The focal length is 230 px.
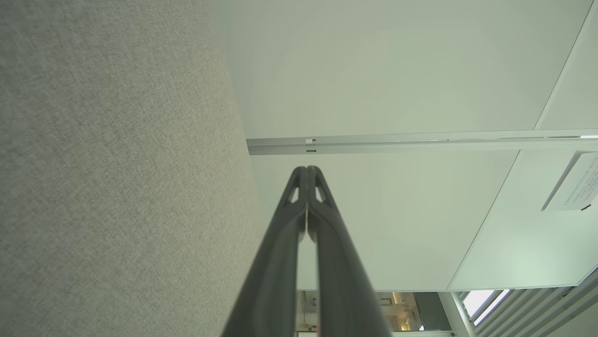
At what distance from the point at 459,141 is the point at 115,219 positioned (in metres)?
0.84

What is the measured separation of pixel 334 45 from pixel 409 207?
2.129ft

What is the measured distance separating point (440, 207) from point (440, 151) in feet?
0.84

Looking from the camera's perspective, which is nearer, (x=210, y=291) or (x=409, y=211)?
(x=210, y=291)

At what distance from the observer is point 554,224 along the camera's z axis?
86.5 centimetres

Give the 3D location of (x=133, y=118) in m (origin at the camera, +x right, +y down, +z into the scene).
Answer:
(-0.132, -0.032, 0.177)

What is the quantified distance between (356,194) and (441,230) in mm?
421

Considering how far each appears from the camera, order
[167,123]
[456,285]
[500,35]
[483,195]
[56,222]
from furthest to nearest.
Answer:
[456,285], [483,195], [500,35], [167,123], [56,222]

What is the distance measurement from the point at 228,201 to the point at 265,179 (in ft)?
1.82

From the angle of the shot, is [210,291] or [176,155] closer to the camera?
[176,155]

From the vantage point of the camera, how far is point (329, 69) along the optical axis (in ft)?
2.09

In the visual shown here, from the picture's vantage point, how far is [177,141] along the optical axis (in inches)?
9.08

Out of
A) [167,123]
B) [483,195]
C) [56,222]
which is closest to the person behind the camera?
[56,222]

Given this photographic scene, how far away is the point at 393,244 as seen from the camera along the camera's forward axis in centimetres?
99.4

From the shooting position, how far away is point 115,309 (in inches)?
6.15

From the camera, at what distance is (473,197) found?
0.84m

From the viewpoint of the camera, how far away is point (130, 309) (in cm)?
16.9

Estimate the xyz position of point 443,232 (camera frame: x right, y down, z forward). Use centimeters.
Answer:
(59.8, 30.8, 94.3)

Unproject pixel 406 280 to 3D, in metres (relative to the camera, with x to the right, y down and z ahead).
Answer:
(0.534, 0.607, 1.130)

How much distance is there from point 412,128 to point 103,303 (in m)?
0.76

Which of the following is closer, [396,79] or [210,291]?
[210,291]

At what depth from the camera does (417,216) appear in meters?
0.90

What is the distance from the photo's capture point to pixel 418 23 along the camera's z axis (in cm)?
55.9
